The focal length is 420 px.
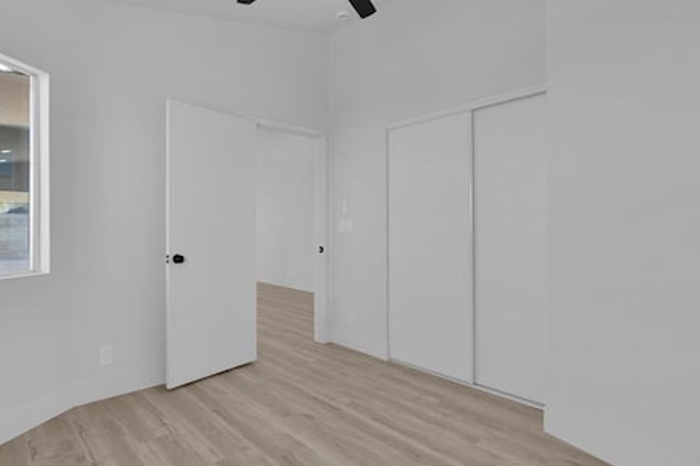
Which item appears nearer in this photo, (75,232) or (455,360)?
(75,232)

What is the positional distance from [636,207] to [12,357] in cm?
345

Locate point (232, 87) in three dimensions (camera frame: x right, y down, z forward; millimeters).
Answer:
(-1018, -1248, 3473)

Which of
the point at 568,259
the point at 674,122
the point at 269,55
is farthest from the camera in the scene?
the point at 269,55

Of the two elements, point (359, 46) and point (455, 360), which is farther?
point (359, 46)

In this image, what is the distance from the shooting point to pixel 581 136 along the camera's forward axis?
2326 mm

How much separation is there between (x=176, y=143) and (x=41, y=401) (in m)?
1.89

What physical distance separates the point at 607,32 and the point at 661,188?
0.83 metres

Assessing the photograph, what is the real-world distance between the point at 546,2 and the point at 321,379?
9.51 ft

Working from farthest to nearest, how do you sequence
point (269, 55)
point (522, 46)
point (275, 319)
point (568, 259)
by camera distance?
point (275, 319) > point (269, 55) > point (522, 46) > point (568, 259)

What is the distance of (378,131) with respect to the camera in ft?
12.5

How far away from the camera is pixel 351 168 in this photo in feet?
13.3

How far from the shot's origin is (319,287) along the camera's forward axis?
423cm

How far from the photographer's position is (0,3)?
2237 millimetres

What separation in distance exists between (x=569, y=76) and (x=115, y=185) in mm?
2944

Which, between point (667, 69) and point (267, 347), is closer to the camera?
point (667, 69)

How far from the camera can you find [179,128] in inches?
116

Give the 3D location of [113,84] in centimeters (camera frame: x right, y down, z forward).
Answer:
(-170, -106, 282)

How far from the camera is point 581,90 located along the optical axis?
2323mm

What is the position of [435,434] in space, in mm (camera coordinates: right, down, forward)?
(476, 1162, 2481)

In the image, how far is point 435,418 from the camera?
270 centimetres

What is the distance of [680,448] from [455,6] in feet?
9.77

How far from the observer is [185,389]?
9.78 ft
